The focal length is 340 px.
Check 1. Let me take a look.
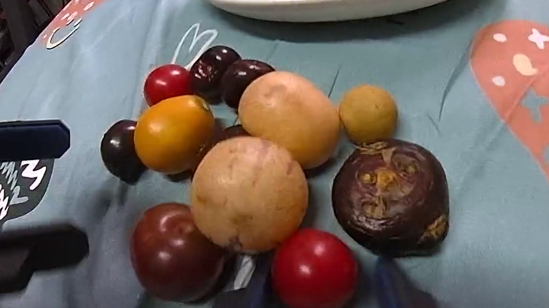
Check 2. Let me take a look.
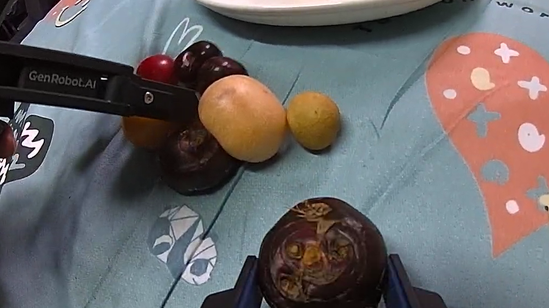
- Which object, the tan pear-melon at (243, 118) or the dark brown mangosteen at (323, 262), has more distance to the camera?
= tan pear-melon
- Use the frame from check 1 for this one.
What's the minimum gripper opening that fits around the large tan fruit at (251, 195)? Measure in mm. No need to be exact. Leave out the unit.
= 40
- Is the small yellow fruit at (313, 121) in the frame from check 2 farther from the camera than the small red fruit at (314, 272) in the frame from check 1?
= Yes.
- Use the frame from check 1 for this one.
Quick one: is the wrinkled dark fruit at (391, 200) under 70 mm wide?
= Yes.
